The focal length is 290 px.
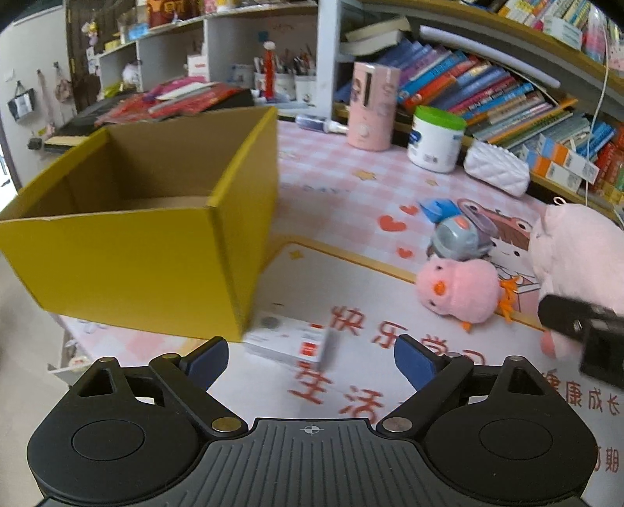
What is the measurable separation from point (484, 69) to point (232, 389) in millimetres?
677

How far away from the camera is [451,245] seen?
0.752 feet

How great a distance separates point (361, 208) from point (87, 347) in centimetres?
33.2

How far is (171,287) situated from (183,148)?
8.73 inches

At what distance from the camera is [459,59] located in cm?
42.5

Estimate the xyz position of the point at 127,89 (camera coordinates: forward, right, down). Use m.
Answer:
(0.906, -0.825, -0.794)

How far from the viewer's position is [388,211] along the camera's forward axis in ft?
1.145

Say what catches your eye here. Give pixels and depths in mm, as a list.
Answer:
- small white box (291, 339): 198 mm
- smaller pink chick plush (460, 291): 207 mm
- open yellow carton (129, 257): 148 mm
- grey-blue toy (456, 234): 225 mm

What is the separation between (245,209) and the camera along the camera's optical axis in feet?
0.616

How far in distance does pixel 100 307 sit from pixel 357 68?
1.644 feet

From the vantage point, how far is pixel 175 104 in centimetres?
54.5

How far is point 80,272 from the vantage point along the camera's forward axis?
15.9 centimetres

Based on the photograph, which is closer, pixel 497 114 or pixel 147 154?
pixel 147 154

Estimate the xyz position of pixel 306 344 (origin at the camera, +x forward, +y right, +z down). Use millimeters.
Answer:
(196, -5, 52)

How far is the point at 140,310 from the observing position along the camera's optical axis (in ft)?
0.612

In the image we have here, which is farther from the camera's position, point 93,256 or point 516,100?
point 516,100

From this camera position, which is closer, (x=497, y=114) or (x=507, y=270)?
(x=507, y=270)

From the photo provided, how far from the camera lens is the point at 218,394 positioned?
17.9cm
